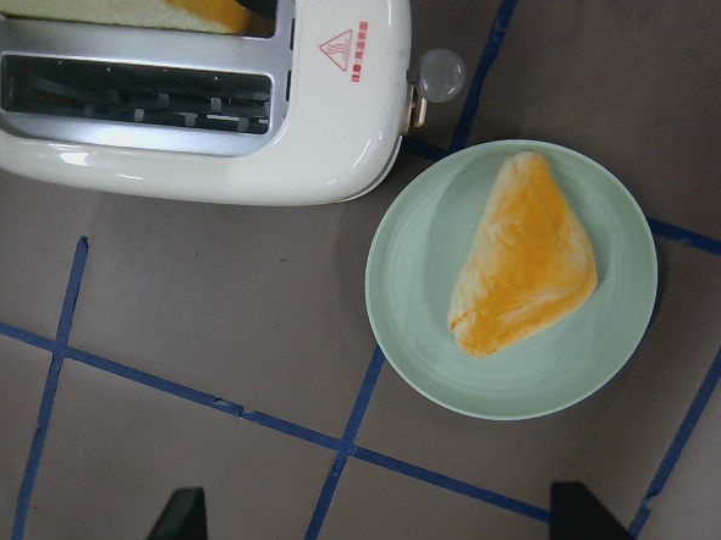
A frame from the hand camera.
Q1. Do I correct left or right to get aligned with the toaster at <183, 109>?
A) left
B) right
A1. A

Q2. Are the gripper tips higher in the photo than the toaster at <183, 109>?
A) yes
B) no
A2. B

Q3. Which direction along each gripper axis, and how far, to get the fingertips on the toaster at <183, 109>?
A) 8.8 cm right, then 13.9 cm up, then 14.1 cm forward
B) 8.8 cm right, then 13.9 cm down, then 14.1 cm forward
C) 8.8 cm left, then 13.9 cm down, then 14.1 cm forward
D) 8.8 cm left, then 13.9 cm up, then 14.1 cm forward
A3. D

